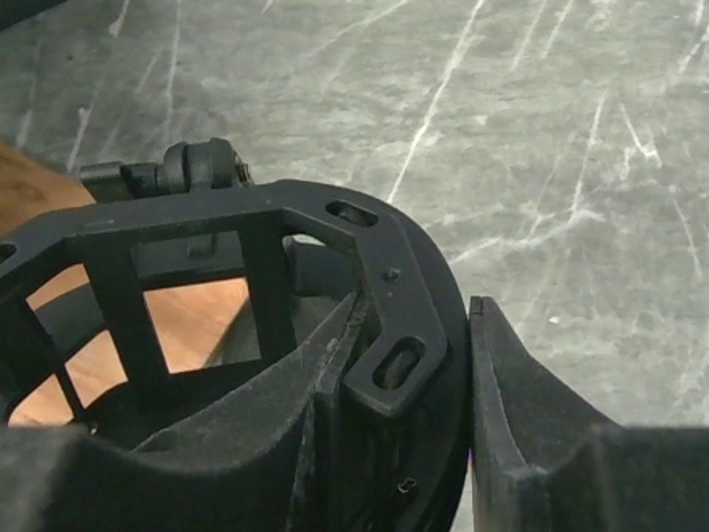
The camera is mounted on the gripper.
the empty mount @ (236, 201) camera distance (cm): 15.1
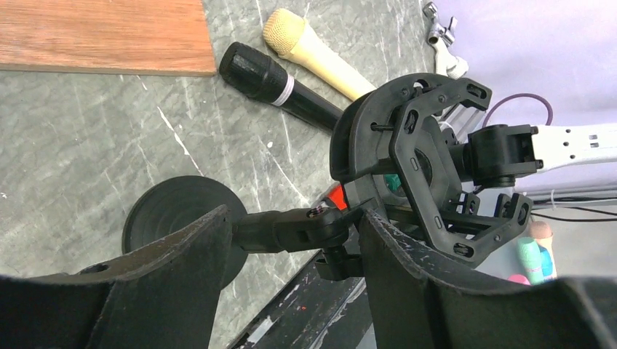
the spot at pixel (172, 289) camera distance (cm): 8.5
